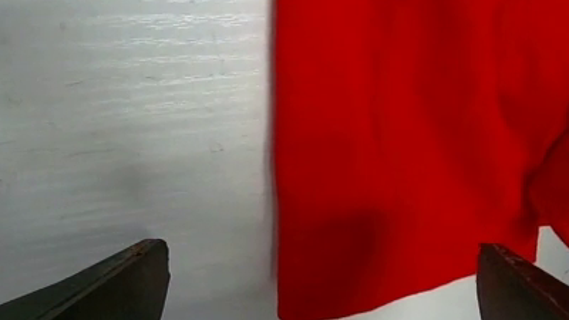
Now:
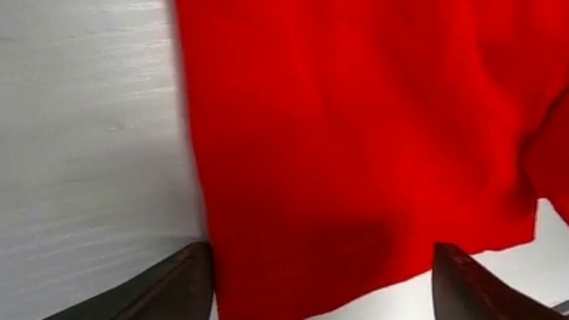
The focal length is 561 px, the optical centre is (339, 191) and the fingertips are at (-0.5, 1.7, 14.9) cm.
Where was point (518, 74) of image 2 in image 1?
[525, 120]
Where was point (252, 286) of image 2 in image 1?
[309, 282]
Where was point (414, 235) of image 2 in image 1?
[438, 248]
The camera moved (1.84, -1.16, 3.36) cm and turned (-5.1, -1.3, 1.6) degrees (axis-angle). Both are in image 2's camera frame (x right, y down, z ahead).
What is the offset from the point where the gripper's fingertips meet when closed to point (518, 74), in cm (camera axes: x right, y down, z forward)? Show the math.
In image 1: (525, 120)
Lens distortion: small
Without the rotation = (525, 120) rotated by (5.1, 1.3, -1.6) degrees = (540, 62)
Parallax in x = 540 − 518 = 22 px
Pixels from centre = 540 − 339 = 201 px
Depth = (focal length × move right − pixels from centre × move ahead) ÷ parallax = (561 × 1.84 − 201 × 3.36) ÷ 22 = (1032.24 − 675.36) ÷ 22 = 356.88 ÷ 22 = 16.2 cm
Right of the camera = (x − centre x) × depth ÷ focal length = (518 − 339) × 16.2 ÷ 561 = 5.2 cm
Down from the camera = (y − centre y) × depth ÷ focal length = (74 − 191) × 16.2 ÷ 561 = -3.4 cm
Offset = (right, down, depth) − fingertips = (5.2, -3.4, 16.2) − (-0.5, 1.7, 14.9) = (5.7, -5.1, 1.3) cm
If I closed now, would that point be between the fingertips? no
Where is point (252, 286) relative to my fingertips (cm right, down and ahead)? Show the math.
In image 1: (309, 282)
Lens distortion: small
Without the rotation = (309, 282) rotated by (5.1, 1.3, -1.6) degrees = (324, 232)
Parallax in x = 324 − 252 = 72 px
Pixels from centre = 324 − 339 = -15 px
Depth = (focal length × move right − pixels from centre × move ahead) ÷ parallax = (561 × 1.84 − (-15) × 3.36) ÷ 72 = (1032.24 − (-50.4)) ÷ 72 = 1082.64 ÷ 72 = 15.0 cm
Right of the camera = (x − centre x) × depth ÷ focal length = (252 − 339) × 15.0 ÷ 561 = -2.3 cm
Down from the camera = (y − centre y) × depth ÷ focal length = (286 − 191) × 15.0 ÷ 561 = 2.5 cm
Offset = (right, down, depth) − fingertips = (-2.3, 2.5, 15.0) − (-0.5, 1.7, 14.9) = (-1.8, 0.8, 0.1) cm
If I closed now, would that point be between the fingertips? yes
